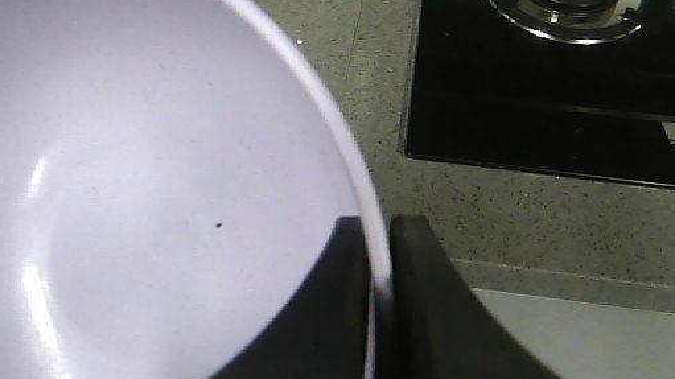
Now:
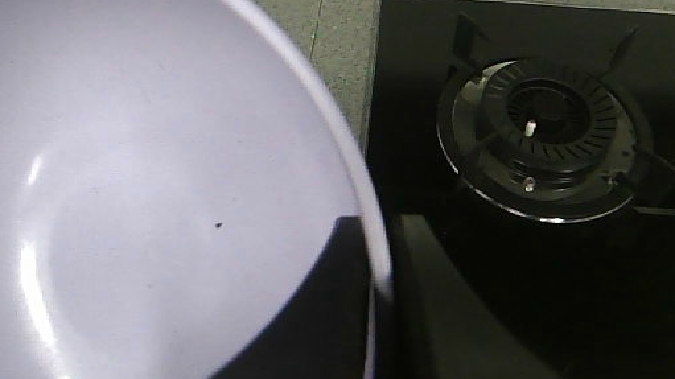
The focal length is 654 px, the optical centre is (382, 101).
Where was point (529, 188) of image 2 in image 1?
[553, 19]
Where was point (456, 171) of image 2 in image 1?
[495, 6]
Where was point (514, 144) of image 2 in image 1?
out of view
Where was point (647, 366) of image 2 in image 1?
[642, 134]
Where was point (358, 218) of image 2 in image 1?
on the gripper
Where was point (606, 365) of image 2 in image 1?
[610, 132]
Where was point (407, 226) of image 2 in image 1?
on the gripper
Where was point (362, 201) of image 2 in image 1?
moved
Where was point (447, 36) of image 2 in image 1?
out of view
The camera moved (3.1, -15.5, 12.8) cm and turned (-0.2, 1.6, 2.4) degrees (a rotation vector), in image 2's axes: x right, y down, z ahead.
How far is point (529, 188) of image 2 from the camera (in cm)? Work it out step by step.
Same point in image 1: (553, 19)
Lens distortion: small
Without the rotation = (553, 19) rotated by (0.2, -1.6, -2.4) degrees = (530, 11)
Parallax in y = 11 - 188 = -177 px
Pixels from centre = 11 - 101 = -90 px
Depth = (focal length * move down - pixels from centre * move ahead) / parallax = (654 * (-15.5) - (-90) * 12.8) / (-177) = (-10137 - (-1152)) / (-177) = -8985 / (-177) = 50.8 cm
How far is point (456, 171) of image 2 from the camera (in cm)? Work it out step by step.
Same point in image 1: (495, 6)
Lens distortion: small
Without the rotation = (495, 6) rotated by (0.2, -1.6, -2.4) degrees = (472, 0)
Parallax in y = 0 - 171 = -171 px
Pixels from centre = 0 - 101 = -101 px
Depth = (focal length * move down - pixels from centre * move ahead) / parallax = (654 * (-15.5) - (-101) * 12.8) / (-171) = (-10137 - (-1292.8)) / (-171) = -8844.2 / (-171) = 51.7 cm
